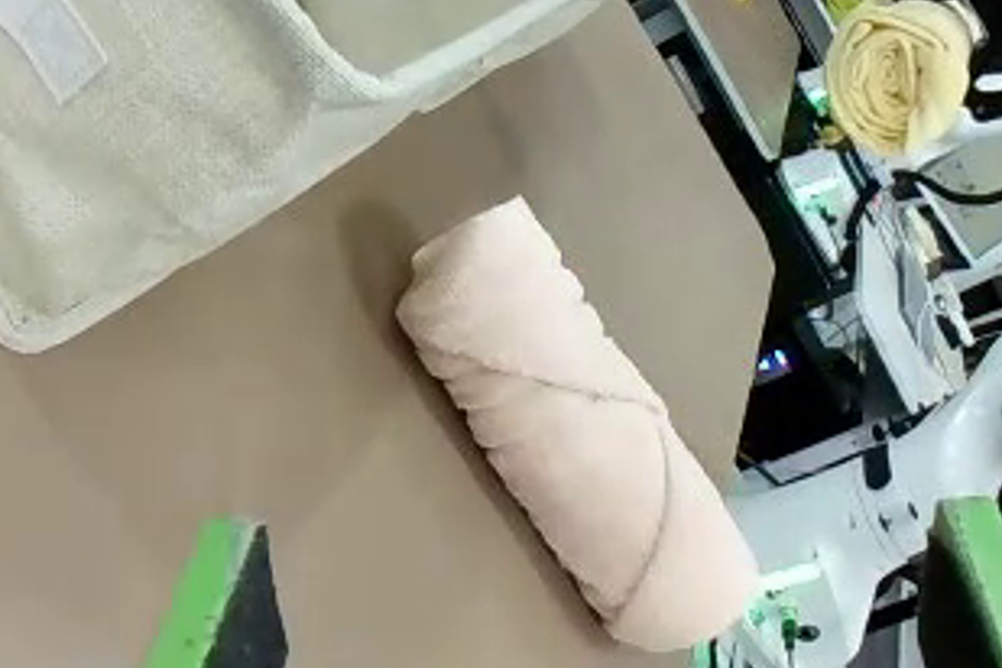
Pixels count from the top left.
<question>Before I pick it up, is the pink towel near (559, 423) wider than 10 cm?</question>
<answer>No</answer>
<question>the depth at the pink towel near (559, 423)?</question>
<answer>Around 48.2 cm</answer>
